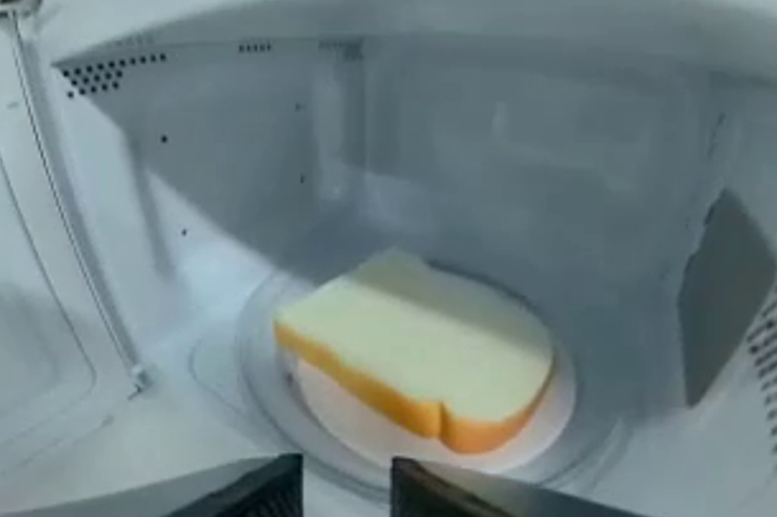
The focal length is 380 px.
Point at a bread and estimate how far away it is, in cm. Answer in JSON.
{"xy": [441, 352], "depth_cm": 17.8}
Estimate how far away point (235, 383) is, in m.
0.227
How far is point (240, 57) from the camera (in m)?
0.229
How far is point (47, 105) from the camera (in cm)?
14.4
